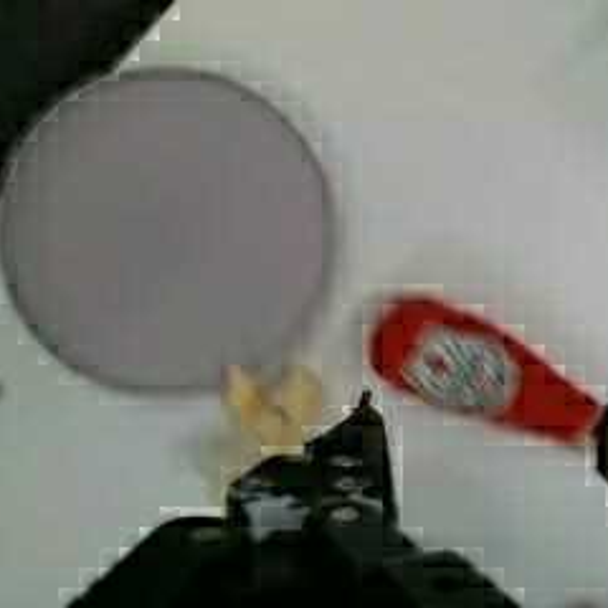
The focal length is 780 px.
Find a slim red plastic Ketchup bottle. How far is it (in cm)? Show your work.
Pixel: (444, 355)
Edge pixels: (470, 414), (502, 334)
Size in pixels = √((502 − 470)² + (414 − 334)²) = 86 px
True size ≈ 6.3 cm
Distance = focal length × true size / size in pixels = 780 × 6.3 / 86 = 57.1 cm
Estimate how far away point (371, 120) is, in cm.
58.7
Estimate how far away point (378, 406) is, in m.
0.582
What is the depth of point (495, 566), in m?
0.585
